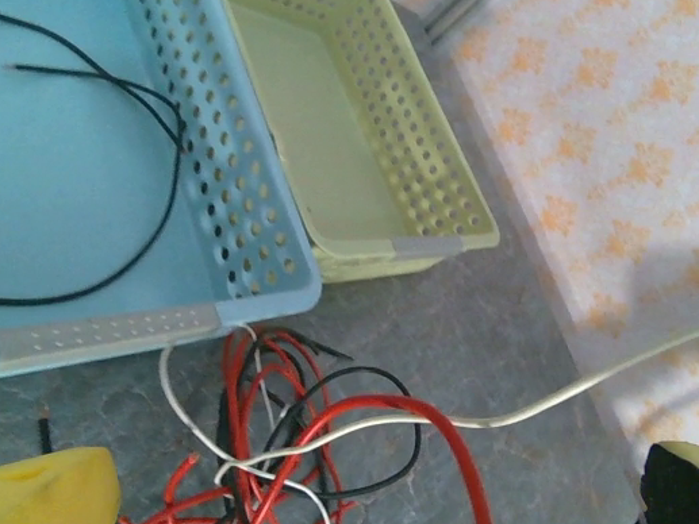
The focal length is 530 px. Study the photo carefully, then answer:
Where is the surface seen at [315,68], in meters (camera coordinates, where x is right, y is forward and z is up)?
(-0.032, 0.512, 0.185)

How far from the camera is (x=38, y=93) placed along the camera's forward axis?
0.306 meters

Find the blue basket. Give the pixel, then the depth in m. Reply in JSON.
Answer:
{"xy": [235, 193], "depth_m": 0.309}

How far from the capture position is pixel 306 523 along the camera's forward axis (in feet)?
0.981

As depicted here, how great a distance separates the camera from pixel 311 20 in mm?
523

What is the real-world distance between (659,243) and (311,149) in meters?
0.434

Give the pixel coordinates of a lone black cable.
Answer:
(121,85)

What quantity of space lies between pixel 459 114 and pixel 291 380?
49.5cm

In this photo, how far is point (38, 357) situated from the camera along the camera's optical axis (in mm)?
175

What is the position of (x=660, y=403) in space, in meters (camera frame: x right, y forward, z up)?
(0.372, 0.613, -0.169)

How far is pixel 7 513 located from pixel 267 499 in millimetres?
208

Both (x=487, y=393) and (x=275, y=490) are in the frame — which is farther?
(x=487, y=393)

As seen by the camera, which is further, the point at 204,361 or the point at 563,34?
the point at 563,34

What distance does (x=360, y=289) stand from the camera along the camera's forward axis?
41.8cm

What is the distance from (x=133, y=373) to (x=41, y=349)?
0.345 feet

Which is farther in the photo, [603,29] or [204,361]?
[603,29]

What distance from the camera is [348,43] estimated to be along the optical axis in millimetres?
525

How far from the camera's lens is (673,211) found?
0.599 meters

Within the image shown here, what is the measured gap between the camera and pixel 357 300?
16.17 inches
